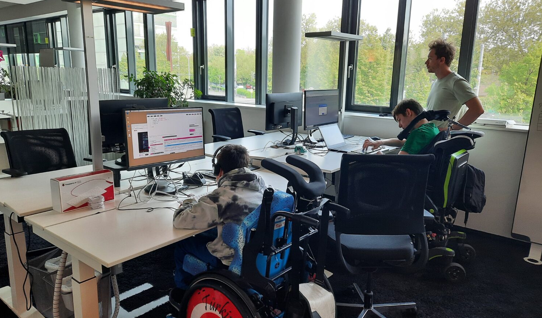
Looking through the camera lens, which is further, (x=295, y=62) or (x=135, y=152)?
(x=295, y=62)

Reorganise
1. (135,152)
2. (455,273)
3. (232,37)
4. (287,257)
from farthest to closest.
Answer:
1. (232,37)
2. (455,273)
3. (135,152)
4. (287,257)

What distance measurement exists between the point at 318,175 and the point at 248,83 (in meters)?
4.29

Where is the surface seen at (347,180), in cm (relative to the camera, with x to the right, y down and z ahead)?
(38, 11, 187)

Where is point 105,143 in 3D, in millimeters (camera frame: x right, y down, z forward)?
(-1027, -97, 2362)

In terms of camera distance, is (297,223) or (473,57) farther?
(473,57)

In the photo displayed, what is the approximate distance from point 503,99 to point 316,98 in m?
1.70

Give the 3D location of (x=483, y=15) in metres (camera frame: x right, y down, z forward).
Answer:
(1.95, -1.32, 3.49)

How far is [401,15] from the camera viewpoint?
3.99 metres

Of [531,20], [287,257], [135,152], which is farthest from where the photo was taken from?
[531,20]

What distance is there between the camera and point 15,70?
3.72 m

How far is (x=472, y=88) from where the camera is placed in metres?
3.43

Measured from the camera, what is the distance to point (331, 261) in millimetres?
2788

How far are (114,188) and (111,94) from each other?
256 cm

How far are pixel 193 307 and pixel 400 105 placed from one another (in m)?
2.03

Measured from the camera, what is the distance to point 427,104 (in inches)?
132

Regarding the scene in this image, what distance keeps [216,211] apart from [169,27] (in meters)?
5.69

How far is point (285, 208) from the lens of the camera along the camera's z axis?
5.19ft

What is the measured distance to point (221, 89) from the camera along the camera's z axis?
5962mm

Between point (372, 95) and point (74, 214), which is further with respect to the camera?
point (372, 95)

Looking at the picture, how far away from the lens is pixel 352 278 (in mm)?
2724

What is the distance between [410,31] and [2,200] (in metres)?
3.81

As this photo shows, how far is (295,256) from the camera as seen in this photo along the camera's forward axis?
140 centimetres
